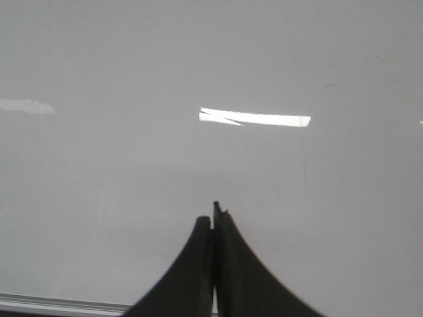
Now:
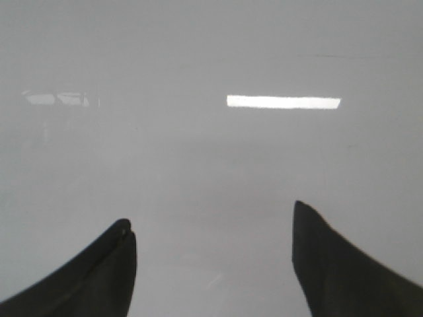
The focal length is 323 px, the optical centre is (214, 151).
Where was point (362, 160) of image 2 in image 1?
[334, 100]
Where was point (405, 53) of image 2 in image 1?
out of view
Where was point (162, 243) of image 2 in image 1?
[112, 191]
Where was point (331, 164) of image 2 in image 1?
[302, 105]
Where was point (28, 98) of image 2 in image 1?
out of view
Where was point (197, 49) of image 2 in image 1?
out of view
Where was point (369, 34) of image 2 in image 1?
out of view
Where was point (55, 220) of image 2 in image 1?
out of view
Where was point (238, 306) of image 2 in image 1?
hidden
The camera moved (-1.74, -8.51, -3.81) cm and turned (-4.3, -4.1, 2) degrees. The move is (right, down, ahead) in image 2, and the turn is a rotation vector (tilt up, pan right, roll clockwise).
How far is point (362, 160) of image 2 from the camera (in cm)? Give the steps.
Match in image 1: (334, 100)
Lens distortion: small
Corrected for the turn = (334, 100) rotated by (4.3, 4.1, -2) degrees = (361, 68)
Disparity in y = 68 − 160 = -92 px
Pixels from centre = 68 − 151 = -83 px
Depth = (focal length × move down − pixels from centre × move ahead) ÷ disparity = (323 × (-8.51) − (-83) × (-3.81)) ÷ (-92) = (-2748.73 − 316.23) ÷ (-92) = -3064.96 ÷ (-92) = 33.3 cm
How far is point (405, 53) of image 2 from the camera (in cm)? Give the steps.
Match in image 1: out of view, so can't triangulate
Depth by eye ≈ 33.4 cm
